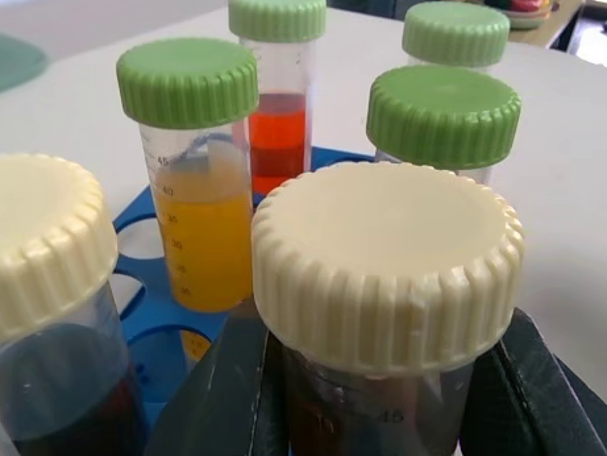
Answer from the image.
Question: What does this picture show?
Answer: Several clear tubes with green or cream screw caps, some holding coloured liquid, stand around a blue rack, with one cream-capped tube between dark gripper fingers in the foreground.

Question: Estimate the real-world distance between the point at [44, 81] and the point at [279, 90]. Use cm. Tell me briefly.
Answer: ~32.3 centimetres

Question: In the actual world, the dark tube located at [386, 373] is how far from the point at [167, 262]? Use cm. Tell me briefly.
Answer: Around 11.2 centimetres, point to point.

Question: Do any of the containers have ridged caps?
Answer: Yes, they do

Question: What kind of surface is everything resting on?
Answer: A white tabletop

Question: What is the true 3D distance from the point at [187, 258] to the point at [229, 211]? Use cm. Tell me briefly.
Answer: They're about 2.0 centimetres apart.

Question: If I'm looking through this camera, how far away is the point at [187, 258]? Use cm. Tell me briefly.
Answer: 15.0 centimetres or so.

